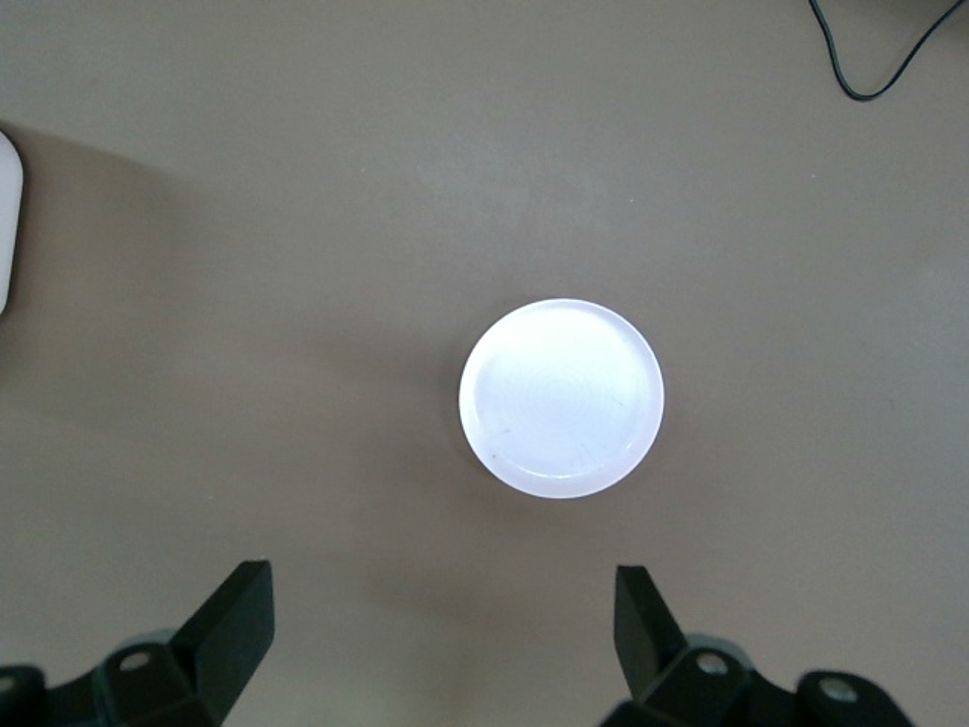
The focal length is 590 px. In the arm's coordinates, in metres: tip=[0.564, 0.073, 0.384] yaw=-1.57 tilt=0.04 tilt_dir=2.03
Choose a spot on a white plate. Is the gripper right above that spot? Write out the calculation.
White plate: pixel (560, 400)
Going straight down, the gripper lands at: (487, 374)
Offset right in the picture ≈ 0.069 m
Offset up in the picture ≈ -0.025 m
Picture right, in the arm's axes = (cos(yaw), sin(yaw)) = (cos(-1.57), sin(-1.57)) = (0.001, -1.000)
Picture up, in the arm's axes = (-sin(yaw), cos(yaw)) = (1.000, 0.001)
Move = offset right × picture right + offset up × picture up = 0.069 × (0.001, -1.000) + (-0.025) × (1.000, 0.001) = (-0.025, -0.069) m
New position = tip + move = (0.564, 0.073) + (-0.025, -0.069) = (0.539, 0.004) m
Length of the move = √((-0.025)² + (-0.069)²) = 0.073 m
Lined up (within 0.02 m)? 0.073 ≥ 0.02, so no
